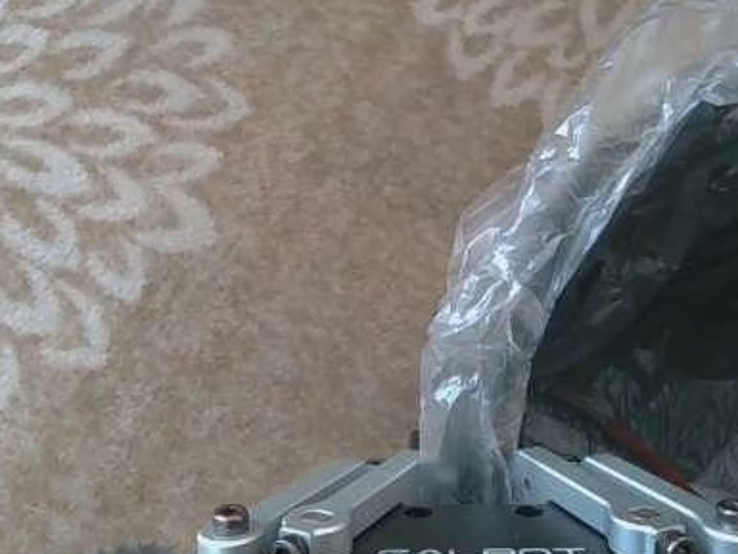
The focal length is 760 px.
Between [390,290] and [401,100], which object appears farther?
[401,100]

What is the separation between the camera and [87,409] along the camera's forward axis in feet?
1.51

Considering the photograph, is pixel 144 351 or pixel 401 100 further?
pixel 401 100

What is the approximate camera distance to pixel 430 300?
0.50 meters

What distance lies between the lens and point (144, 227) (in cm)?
50.2

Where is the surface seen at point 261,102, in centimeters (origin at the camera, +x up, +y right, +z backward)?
(12.4, -7.5, -54.0)

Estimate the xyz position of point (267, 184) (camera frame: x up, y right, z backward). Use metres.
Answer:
(0.063, -0.068, -0.518)

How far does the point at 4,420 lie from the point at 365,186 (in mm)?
265

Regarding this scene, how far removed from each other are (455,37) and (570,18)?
0.318 feet

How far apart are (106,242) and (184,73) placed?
5.37 inches

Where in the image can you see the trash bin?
(702, 48)

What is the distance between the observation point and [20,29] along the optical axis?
54.5cm

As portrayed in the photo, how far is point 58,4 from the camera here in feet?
1.82

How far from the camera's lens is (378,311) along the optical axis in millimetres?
493

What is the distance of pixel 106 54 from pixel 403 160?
0.22 meters

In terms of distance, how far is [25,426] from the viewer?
0.46m

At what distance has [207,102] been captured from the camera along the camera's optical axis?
0.54 meters

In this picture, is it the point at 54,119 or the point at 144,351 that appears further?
the point at 54,119
